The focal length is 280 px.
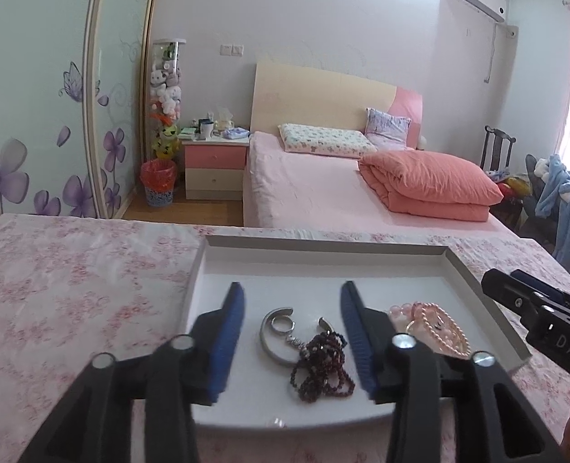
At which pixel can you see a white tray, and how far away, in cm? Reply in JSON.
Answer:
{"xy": [321, 264], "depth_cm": 32.4}

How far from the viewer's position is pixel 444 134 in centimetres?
233.3

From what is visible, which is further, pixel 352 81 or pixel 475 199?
pixel 352 81

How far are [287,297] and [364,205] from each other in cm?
103.4

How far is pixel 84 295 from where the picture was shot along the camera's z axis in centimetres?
23.1

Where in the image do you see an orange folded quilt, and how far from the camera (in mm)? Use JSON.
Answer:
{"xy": [430, 185], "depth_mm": 1116}

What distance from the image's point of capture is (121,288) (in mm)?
252

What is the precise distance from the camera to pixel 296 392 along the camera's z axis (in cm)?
19.0

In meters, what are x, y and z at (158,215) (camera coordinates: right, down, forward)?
(-0.842, -0.099, 1.724)

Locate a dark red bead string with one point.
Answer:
[324, 364]

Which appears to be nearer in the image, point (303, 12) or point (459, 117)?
point (303, 12)

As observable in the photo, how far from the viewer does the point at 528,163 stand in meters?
1.49

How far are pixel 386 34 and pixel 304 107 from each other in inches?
39.57

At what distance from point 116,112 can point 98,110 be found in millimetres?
254

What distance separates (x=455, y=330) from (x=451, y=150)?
285.3cm

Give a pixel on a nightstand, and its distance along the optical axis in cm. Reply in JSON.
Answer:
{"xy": [215, 166], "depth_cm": 185.1}

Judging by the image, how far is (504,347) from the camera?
0.21 m

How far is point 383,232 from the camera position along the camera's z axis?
1.06 m

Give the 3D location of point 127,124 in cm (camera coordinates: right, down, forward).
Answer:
(-108.8, -71.8, 158.5)

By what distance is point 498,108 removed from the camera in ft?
7.17

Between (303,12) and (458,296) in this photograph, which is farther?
(303,12)
